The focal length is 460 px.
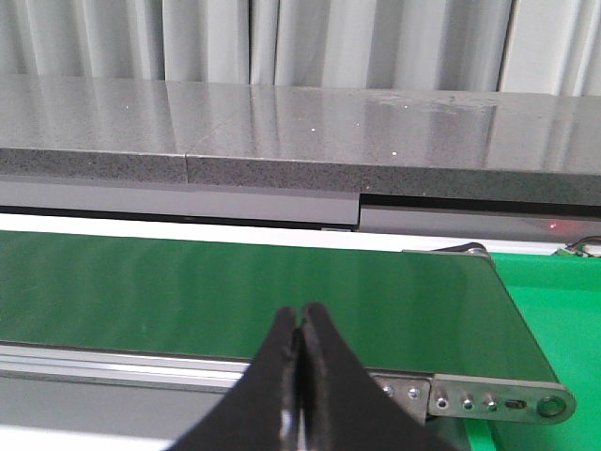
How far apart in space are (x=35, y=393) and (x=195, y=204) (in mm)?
334

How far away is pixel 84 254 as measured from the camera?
398 millimetres

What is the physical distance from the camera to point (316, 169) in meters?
0.57

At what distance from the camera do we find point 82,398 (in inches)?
12.40

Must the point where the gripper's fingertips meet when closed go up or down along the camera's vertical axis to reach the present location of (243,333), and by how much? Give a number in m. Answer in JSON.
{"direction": "down", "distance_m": 0.047}

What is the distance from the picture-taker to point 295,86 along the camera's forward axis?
109.0 cm

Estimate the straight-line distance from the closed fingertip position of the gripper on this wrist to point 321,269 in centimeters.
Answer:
26.6

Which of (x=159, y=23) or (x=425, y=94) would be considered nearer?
(x=425, y=94)

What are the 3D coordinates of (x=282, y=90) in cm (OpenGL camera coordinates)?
(-3.4, 27.7, -103.5)

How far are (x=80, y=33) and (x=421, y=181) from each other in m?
1.01

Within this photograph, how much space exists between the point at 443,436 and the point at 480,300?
0.10m

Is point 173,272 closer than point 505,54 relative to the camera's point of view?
Yes

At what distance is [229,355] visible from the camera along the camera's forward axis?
289mm

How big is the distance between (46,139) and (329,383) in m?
0.65

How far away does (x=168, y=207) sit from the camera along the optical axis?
62.2cm

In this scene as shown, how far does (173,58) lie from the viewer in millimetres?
1129

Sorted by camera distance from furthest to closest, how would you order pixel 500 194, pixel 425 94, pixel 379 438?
pixel 425 94
pixel 500 194
pixel 379 438

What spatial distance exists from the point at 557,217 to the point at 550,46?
0.65 metres

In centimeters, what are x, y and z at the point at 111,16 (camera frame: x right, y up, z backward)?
(-44.8, 47.7, -112.4)

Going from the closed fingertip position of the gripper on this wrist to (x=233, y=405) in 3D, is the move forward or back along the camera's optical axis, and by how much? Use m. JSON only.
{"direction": "back", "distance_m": 0.044}

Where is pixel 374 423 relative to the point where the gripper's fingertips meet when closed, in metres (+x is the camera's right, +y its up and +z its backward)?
(0.008, 0.002, 0.050)

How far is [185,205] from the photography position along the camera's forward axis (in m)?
0.62

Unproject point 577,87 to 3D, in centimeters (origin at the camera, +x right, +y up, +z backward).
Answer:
(64.2, 29.0, -106.8)

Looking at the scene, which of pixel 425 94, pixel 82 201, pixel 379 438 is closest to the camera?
pixel 379 438

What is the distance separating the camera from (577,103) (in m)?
0.98

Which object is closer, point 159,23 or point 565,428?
point 565,428

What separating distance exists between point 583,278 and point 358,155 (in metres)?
0.28
